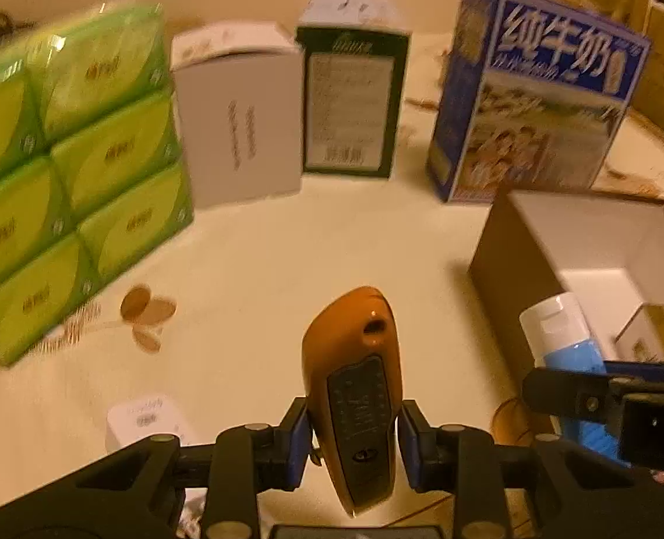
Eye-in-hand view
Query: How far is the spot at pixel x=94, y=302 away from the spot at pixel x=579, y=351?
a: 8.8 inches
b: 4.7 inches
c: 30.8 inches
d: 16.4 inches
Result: d: 16.4 inches
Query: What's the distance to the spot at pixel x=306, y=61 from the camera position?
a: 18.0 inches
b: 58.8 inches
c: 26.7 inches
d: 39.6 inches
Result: a: 18.0 inches
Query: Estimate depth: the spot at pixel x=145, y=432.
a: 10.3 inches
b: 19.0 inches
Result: a: 10.3 inches
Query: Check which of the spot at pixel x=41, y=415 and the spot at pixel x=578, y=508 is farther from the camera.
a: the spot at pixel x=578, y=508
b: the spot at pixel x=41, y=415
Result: b: the spot at pixel x=41, y=415
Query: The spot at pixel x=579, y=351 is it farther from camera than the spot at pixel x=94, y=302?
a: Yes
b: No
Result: b: No
